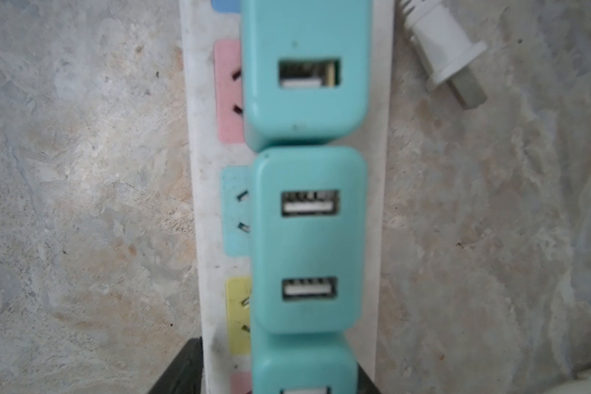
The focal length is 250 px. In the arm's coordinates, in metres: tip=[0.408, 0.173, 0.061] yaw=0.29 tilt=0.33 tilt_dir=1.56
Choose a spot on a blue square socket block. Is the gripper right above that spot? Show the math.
Blue square socket block: pixel (305, 16)
Spot straight below the gripper: (253, 287)
Error right in the picture ≈ 0.006 m
Error up in the picture ≈ 0.095 m
Picture right, in the arm's axes = (cos(yaw), sin(yaw)) = (cos(0.29), sin(0.29)) = (0.958, 0.286)
Picture up, in the arm's axes = (-sin(yaw), cos(yaw)) = (-0.286, 0.958)
Move = error right × picture right + error up × picture up = 0.006 × (0.958, 0.286) + 0.095 × (-0.286, 0.958) = (-0.021, 0.093) m
New position = tip + move = (0.408, 0.173) + (-0.021, 0.093) = (0.387, 0.266) m
Distance to move = √((-0.021)² + 0.093²) = 0.095 m
Lined up (within 0.02 m)? 0.095 ≥ 0.02, so no
